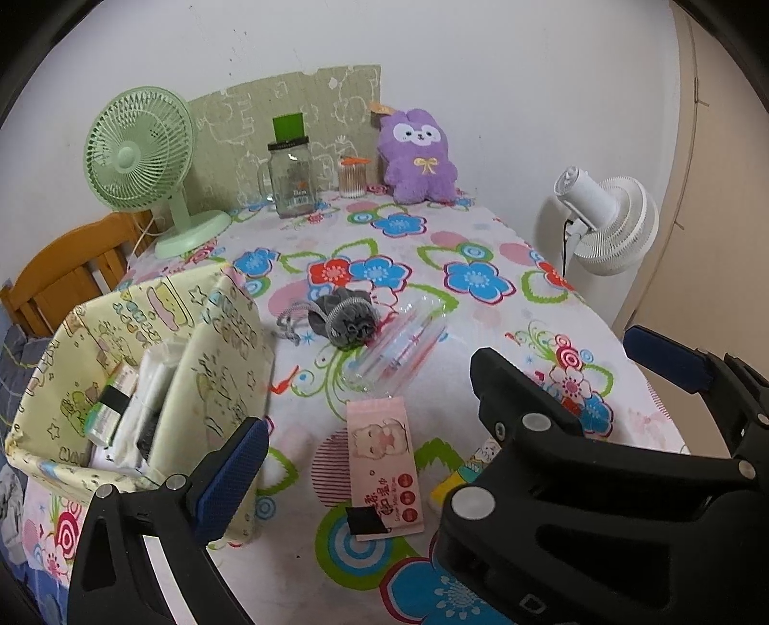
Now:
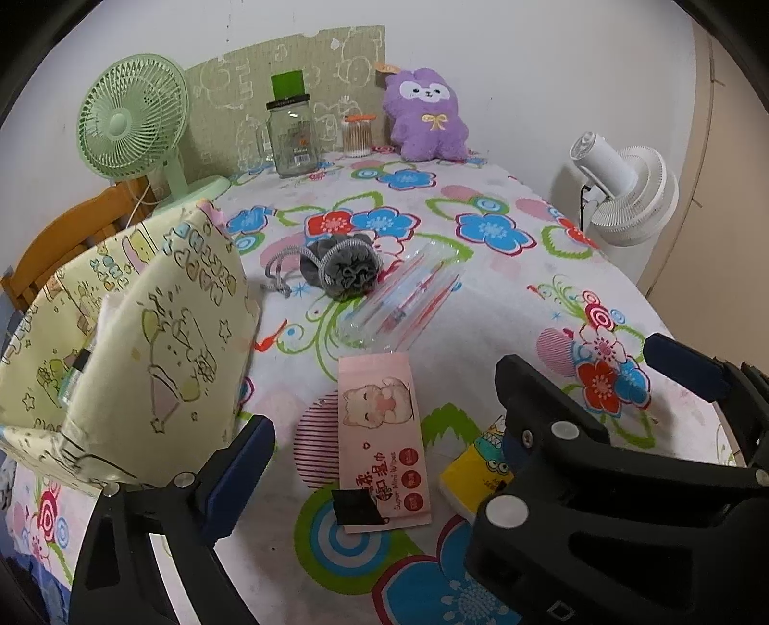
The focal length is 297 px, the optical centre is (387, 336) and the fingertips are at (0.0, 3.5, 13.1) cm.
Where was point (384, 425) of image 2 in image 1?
[386, 456]
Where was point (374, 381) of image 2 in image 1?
[376, 422]
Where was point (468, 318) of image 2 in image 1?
[453, 366]
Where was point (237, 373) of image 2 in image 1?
[259, 413]
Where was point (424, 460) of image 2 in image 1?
[417, 483]
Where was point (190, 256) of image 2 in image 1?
[223, 321]
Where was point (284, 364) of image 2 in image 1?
[299, 405]
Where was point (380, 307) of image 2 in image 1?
[380, 359]
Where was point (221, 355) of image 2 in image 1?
[250, 401]
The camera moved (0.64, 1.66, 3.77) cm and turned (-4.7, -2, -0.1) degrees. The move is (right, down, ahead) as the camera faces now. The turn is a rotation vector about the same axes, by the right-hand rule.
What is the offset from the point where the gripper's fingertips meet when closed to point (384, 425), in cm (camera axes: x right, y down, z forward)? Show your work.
Match in image 1: (386, 456)
Lens distortion: small
With the camera's turn undone = (386, 456) rotated by (4.7, 2, 0.1) degrees = (396, 429)
Parallax in x = 396 - 384 = 12 px
Pixels from centre = 396 - 387 = 9 px
Depth = (focal length × move right - pixels from centre × move ahead) / parallax = (297 × 0.64 - 9 × 3.77) / 12 = (190.08 - 33.93) / 12 = 156.15 / 12 = 13.0 cm
Right of the camera ≈ -0.1 cm
Down from the camera ≈ 4.1 cm
From the fingertips = (right, down, depth) - fingertips = (-0.1, 4.1, 13.0) - (0.0, 3.5, 13.1) = (-0.1, 0.6, -0.1) cm
Between the fingers? yes
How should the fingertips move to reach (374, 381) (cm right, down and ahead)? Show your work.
Match in image 1: (376, 422)
Lens distortion: too large to triangulate
Estimated depth ≈ 15.4 cm
Right of the camera = (x - centre x) × depth / focal length = (374 - 387) × 15.4 / 297 = -0.7 cm
Down from the camera = (y - centre y) × depth / focal length = (381 - 336) × 15.4 / 297 = 2.3 cm
From the fingertips = (right, down, depth) - fingertips = (-0.7, 2.3, 15.4) - (0.0, 3.5, 13.1) = (-0.7, -1.2, 2.3) cm
Between the fingers? no
